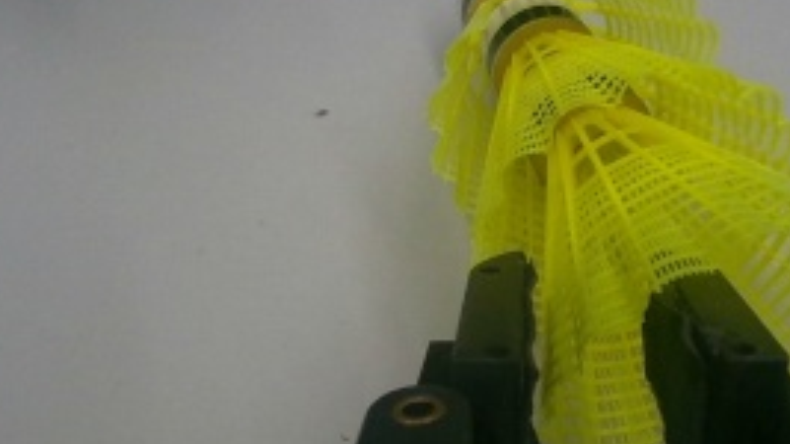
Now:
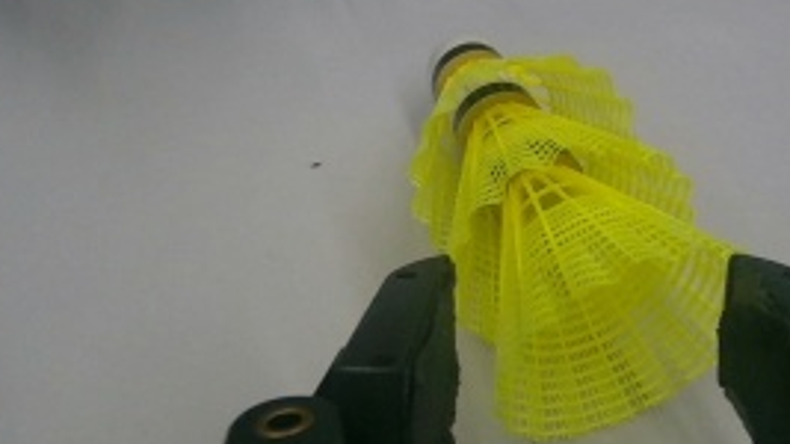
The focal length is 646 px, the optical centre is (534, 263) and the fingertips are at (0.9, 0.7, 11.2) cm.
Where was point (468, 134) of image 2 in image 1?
[505, 69]
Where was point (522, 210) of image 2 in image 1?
[574, 164]
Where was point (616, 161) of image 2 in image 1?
[693, 105]
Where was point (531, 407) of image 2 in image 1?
[582, 416]
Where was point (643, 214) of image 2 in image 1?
[747, 171]
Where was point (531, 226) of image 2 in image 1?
[588, 186]
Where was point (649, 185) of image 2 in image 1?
[737, 135]
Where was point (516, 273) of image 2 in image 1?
[569, 248]
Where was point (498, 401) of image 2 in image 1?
[542, 410]
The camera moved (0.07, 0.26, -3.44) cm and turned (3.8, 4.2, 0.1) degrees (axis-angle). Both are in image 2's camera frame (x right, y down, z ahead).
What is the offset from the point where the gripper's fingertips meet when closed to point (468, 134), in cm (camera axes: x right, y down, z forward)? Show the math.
Match in image 1: (505, 69)
Lens distortion: small
Without the rotation = (505, 69) rotated by (-3.8, -4.2, -0.1) degrees = (458, 114)
Shift in y = 114 - 134 = -20 px
Pixels from centre = 114 - 263 = -149 px
Depth = (focal length * move down - pixels from centre * move ahead) / shift = (646 * 0.26 - (-149) * (-3.44)) / (-20) = (167.96 - 512.56) / (-20) = -344.6 / (-20) = 17.2 cm
Right of the camera = (x - centre x) * depth / focal length = (468 - 534) * 17.2 / 646 = -1.8 cm
Down from the camera = (y - centre y) * depth / focal length = (134 - 263) * 17.2 / 646 = -3.4 cm
From the fingertips = (right, down, depth) - fingertips = (-1.8, -3.4, 17.2) - (0.9, 0.7, 11.2) = (-2.7, -4.1, 6.0) cm
Between the fingers? no
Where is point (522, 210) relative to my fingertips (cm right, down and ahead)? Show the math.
Match in image 1: (574, 164)
Lens distortion: small
Without the rotation = (574, 164) rotated by (-3.8, -4.2, -0.1) degrees = (526, 208)
Shift in x = 526 - 522 = 4 px, too small to triangulate
Estimated depth: about 14.3 cm
Right of the camera = (x - centre x) * depth / focal length = (522 - 534) * 14.3 / 646 = -0.3 cm
Down from the camera = (y - centre y) * depth / focal length = (210 - 263) * 14.3 / 646 = -1.2 cm
From the fingertips = (right, down, depth) - fingertips = (-0.3, -1.2, 14.3) - (0.9, 0.7, 11.2) = (-1.2, -1.9, 3.1) cm
Between the fingers? no
